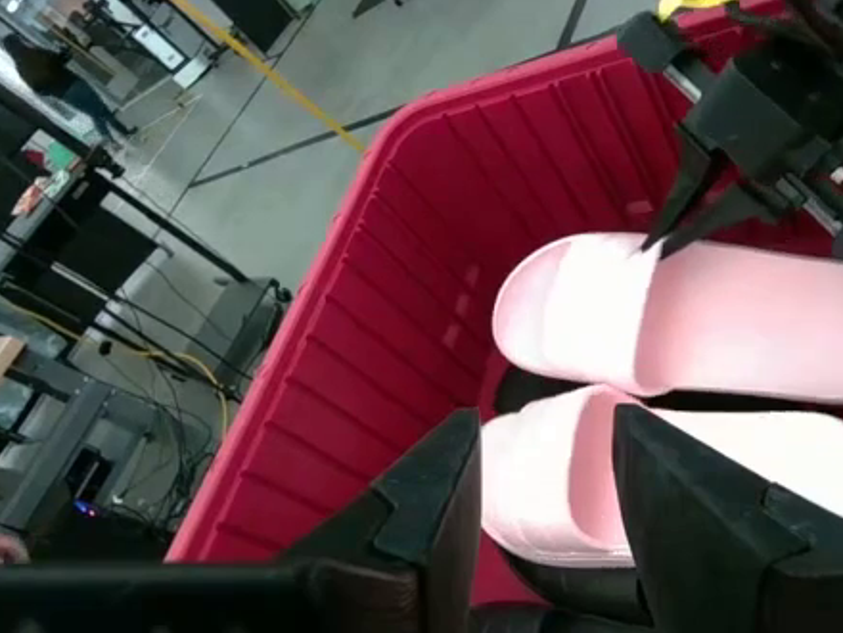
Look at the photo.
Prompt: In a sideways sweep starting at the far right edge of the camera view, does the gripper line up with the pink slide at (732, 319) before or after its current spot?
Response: before

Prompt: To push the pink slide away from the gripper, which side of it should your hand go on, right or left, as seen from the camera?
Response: left

